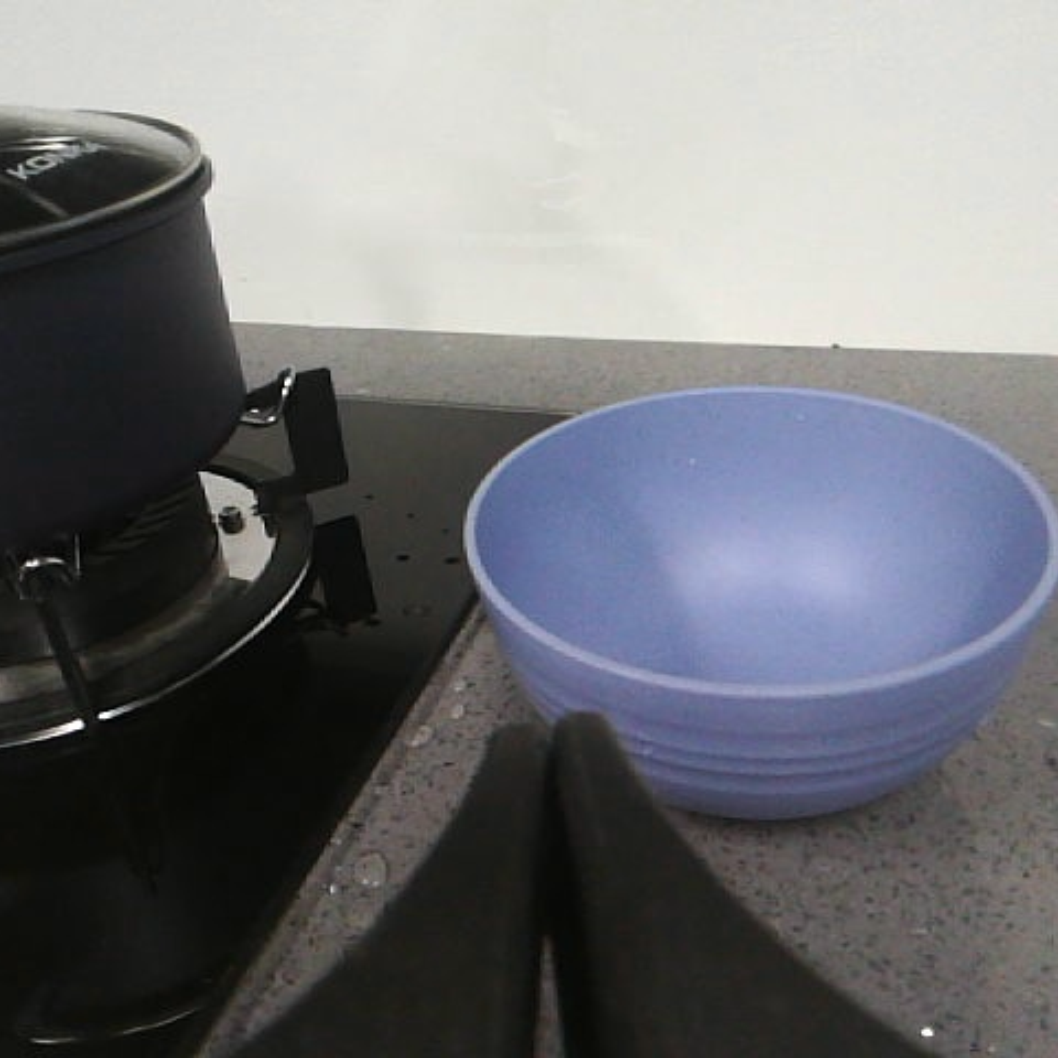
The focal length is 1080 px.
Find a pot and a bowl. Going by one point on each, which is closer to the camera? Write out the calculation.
Pot: pixel (40, 358), depth ≈ 27.9 cm
Bowl: pixel (794, 585), depth ≈ 33.9 cm
Compare the depths: 27.9 < 33.9
Answer: pot
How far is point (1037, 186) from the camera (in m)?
0.503
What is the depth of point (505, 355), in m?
0.566
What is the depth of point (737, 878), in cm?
26.7
